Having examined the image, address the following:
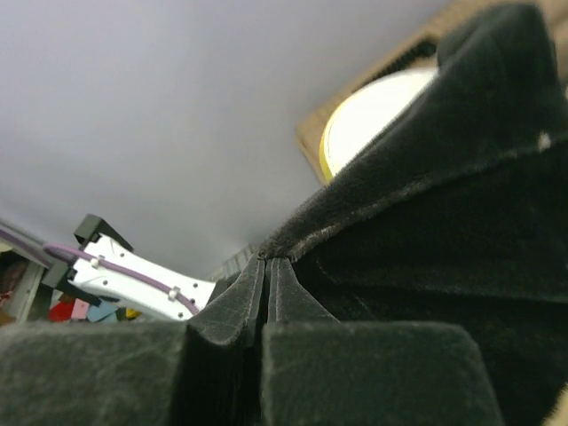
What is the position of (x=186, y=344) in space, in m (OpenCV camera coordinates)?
(-0.011, 0.014, 0.038)

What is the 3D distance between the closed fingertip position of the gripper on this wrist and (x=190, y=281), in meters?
0.264

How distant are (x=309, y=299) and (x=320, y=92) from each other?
2.244 feet

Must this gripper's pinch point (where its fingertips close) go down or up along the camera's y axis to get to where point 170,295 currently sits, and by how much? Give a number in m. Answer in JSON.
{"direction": "down", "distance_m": 0.067}

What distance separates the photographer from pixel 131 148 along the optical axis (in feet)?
2.241

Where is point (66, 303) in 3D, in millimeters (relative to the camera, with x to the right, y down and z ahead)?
(-1457, 583, 2270)

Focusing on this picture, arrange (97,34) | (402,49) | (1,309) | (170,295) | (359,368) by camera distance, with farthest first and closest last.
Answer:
1. (1,309)
2. (402,49)
3. (97,34)
4. (170,295)
5. (359,368)

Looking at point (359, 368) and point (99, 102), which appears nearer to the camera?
point (359, 368)

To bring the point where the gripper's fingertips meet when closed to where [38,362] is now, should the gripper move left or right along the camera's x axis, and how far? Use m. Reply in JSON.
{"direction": "left", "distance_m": 0.016}

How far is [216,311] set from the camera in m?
0.084

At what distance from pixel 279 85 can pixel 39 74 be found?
1.353 ft

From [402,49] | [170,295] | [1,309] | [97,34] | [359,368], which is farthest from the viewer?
[1,309]

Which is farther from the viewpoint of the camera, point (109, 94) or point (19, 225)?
point (19, 225)

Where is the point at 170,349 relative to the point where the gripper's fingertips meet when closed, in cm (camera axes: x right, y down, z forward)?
(-0.6, -0.6, -11.5)

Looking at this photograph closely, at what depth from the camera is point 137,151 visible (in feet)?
2.258

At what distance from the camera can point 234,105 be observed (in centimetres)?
68.6

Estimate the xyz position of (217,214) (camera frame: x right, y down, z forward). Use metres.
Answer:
(-0.164, -0.003, 0.829)

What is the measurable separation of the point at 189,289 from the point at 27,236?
55.6 cm

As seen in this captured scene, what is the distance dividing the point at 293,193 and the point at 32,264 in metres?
2.548

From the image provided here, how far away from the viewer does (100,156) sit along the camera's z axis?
676 mm

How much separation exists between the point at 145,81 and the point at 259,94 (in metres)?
0.210

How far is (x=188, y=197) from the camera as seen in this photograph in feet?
2.564

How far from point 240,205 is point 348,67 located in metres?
0.386

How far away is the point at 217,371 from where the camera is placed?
0.156ft

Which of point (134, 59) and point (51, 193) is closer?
point (134, 59)

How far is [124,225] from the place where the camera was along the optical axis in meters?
0.781

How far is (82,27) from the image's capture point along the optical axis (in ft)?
1.792
